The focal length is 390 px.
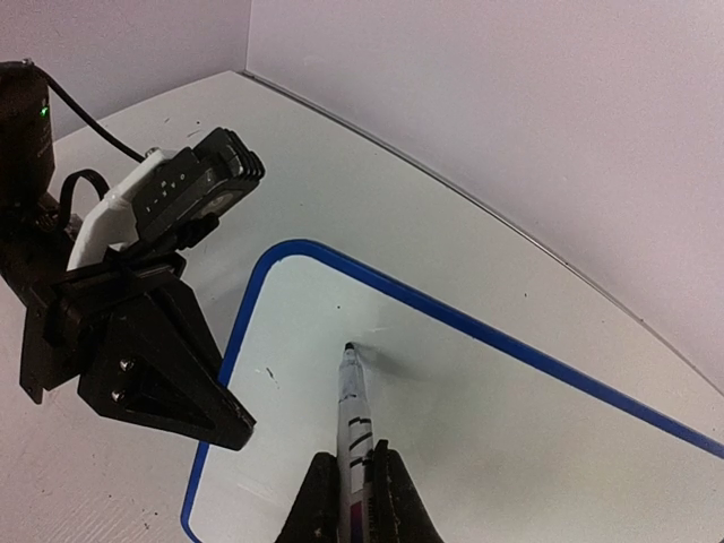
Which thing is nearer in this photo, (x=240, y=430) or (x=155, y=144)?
(x=240, y=430)

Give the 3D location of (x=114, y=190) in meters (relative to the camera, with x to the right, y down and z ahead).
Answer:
(-0.092, -0.032, 0.130)

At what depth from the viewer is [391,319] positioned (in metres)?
0.132

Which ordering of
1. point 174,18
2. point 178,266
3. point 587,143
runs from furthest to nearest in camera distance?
point 174,18 > point 587,143 > point 178,266

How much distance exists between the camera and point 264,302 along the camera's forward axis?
0.142 metres

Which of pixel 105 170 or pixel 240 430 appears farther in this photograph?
pixel 105 170

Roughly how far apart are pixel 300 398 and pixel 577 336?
38.5cm

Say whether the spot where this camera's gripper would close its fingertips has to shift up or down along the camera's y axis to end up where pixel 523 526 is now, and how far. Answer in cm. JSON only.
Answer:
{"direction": "down", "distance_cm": 6.2}

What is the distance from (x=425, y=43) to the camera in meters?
0.476

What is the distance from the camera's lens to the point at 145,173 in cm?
12.9

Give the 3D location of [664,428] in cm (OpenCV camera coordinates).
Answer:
(12.5, 6.2, 11.3)

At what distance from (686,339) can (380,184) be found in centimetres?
51.8

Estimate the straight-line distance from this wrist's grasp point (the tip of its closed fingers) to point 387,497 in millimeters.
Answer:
26

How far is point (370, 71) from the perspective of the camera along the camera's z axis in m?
0.559

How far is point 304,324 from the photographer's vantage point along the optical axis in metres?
0.140

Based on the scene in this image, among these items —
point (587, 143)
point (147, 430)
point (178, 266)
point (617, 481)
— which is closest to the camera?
point (617, 481)

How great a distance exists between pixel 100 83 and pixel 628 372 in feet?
2.795

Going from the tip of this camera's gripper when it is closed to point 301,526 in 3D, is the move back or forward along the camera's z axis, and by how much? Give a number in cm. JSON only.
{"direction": "back", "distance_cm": 3.4}

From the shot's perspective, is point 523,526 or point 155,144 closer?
point 523,526

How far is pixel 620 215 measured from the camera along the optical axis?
430 millimetres

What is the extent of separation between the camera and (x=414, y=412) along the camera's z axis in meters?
0.137

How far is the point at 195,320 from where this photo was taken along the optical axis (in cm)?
17.0

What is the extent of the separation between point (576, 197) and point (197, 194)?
0.495 meters

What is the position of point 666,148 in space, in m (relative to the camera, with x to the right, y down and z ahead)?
(0.374, -0.148, 0.345)

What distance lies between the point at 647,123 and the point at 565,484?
1.412 ft

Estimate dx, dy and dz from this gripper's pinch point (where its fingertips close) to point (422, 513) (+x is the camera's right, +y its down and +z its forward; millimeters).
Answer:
(11, -6, -30)

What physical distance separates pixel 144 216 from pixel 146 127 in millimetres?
474
